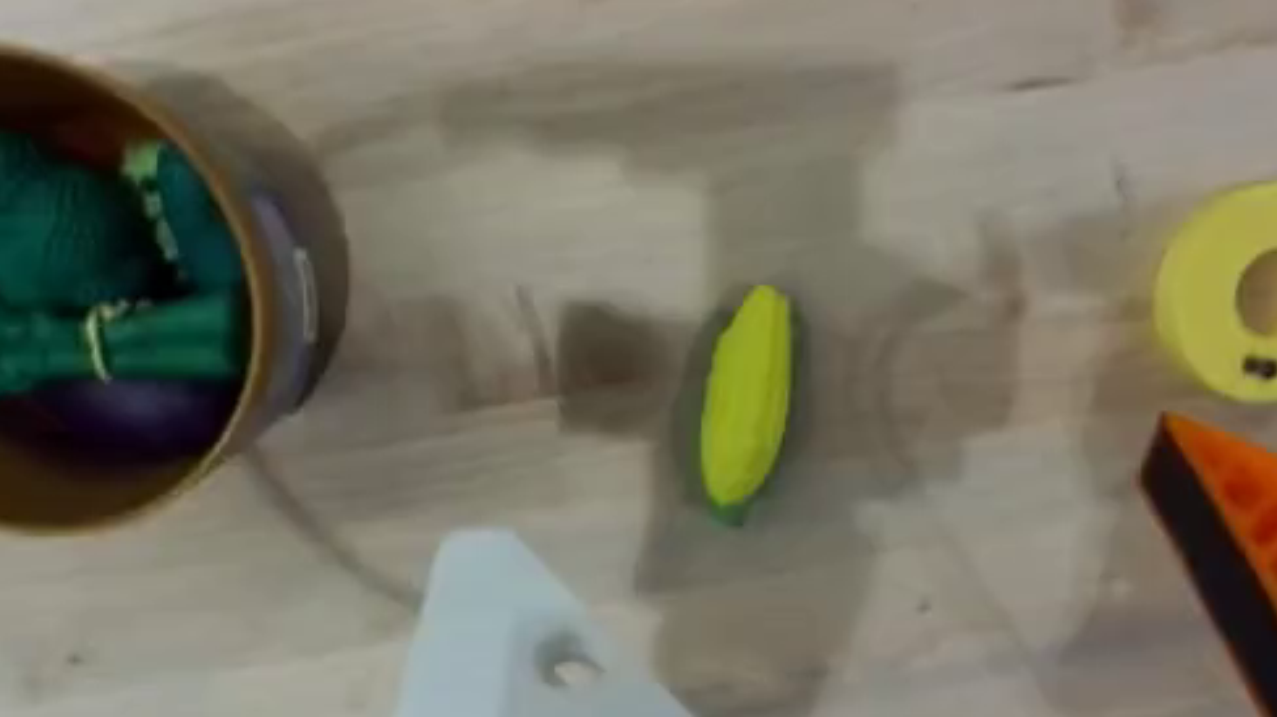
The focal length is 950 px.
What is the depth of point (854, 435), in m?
0.407
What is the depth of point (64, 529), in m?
0.299
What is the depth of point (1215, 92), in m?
0.401
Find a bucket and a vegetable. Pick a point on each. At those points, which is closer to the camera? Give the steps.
Bucket: at (283, 260), depth ≈ 32.0 cm
Vegetable: at (744, 399), depth ≈ 37.5 cm
Compare the depths: 32.0 < 37.5
Closer to the camera: bucket
